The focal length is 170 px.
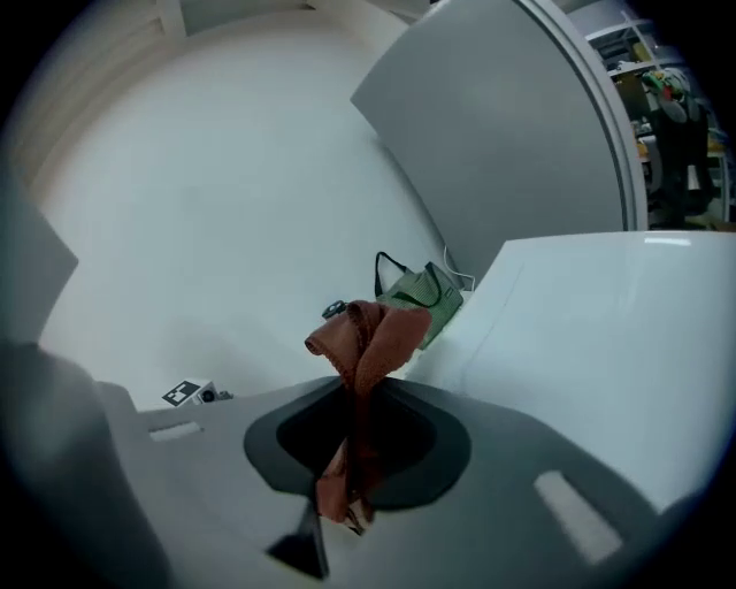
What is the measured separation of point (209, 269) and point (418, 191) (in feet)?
2.103

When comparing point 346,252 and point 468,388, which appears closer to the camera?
point 468,388

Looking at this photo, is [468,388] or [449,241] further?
[449,241]

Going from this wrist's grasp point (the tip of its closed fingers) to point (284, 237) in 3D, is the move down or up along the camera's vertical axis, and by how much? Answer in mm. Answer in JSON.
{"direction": "up", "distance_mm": 205}

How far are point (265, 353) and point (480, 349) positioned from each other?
1.759 ft

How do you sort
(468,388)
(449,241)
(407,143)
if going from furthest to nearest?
(449,241) > (407,143) > (468,388)

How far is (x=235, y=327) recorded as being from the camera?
422 mm

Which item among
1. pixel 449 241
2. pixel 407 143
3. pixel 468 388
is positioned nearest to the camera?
pixel 468 388

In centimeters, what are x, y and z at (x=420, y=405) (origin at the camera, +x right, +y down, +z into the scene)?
(2.4, 5.1, 6.7)

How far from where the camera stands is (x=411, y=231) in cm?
61.6

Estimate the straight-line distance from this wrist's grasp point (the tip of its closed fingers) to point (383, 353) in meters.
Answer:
0.025

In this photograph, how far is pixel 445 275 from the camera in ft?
1.684

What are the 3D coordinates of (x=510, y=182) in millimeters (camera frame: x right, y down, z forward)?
(332, -251, 293)

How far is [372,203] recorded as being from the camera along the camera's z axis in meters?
0.550

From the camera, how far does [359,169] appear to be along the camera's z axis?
52.3 cm

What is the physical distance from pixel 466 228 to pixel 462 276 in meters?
0.183

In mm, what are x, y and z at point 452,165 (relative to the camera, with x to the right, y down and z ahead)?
(219, -319, 357)

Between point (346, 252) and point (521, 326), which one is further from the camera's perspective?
point (346, 252)

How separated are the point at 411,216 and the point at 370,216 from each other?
167 millimetres

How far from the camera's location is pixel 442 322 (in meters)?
0.486

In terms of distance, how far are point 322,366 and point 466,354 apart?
0.498m

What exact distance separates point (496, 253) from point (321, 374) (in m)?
0.656

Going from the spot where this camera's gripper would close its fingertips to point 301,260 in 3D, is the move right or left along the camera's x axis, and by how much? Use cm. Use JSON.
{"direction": "left", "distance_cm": 17.9}

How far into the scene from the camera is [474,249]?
1.546ft

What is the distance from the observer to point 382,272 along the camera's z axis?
1.930 feet

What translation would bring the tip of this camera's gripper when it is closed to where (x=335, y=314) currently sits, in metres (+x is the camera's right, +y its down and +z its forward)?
(-0.076, 0.011, 0.354)

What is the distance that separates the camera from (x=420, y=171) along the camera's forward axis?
423mm
